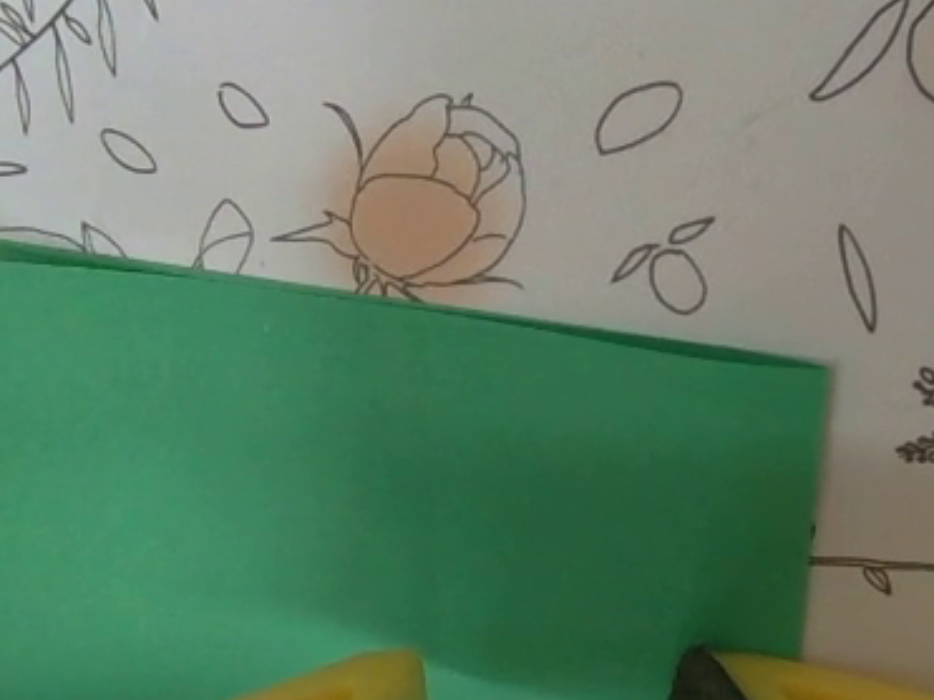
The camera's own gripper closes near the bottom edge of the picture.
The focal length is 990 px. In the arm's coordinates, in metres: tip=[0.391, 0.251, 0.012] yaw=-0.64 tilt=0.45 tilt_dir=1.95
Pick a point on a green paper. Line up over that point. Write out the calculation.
Green paper: at (378, 467)
Going straight down, the gripper lands at: (577, 682)
Offset right in the picture ≈ -0.021 m
Offset up in the picture ≈ 0.019 m
Picture right, in the arm's axes = (cos(yaw), sin(yaw)) = (cos(-0.64), sin(-0.64)) = (0.802, -0.597)
Picture up, in the arm's axes = (-sin(yaw), cos(yaw)) = (0.597, 0.802)
Move = offset right * picture right + offset up * picture up = -0.021 * (0.802, -0.597) + 0.019 * (0.597, 0.802) = (-0.005, 0.028) m
Goal = tip + move = (0.391, 0.251) + (-0.005, 0.028) = (0.386, 0.279) m
Length of the move = sqrt((-0.005)^2 + 0.028^2) = 0.028 m
Lined up already (within 0.02 m)? 0.028 >= 0.02, so no
